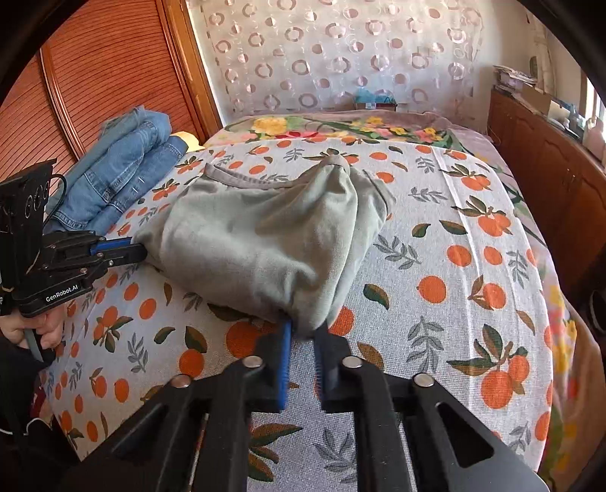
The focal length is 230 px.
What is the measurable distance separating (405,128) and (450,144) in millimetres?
234

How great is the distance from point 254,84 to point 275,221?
2.129m

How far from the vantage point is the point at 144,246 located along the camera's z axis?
18.7 cm

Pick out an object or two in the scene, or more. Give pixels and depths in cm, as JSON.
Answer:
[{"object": "floral blanket", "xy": [341, 126], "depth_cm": 96.4}]

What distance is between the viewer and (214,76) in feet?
5.172

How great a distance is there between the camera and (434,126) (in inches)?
35.19

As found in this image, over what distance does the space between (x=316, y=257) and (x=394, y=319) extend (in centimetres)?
6.1

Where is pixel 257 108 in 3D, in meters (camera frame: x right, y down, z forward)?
(-0.402, -1.367, 1.801)

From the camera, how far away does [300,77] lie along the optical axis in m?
1.500

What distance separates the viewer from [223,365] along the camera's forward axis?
0.425 feet

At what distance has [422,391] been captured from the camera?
60 mm

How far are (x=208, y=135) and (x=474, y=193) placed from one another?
140.9cm

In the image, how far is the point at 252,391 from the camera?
0.221 ft

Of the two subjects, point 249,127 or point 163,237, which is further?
point 249,127

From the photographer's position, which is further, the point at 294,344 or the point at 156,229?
the point at 156,229

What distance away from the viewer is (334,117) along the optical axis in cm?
105.7

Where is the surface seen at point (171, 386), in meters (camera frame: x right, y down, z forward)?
(-0.044, 0.043, 0.062)
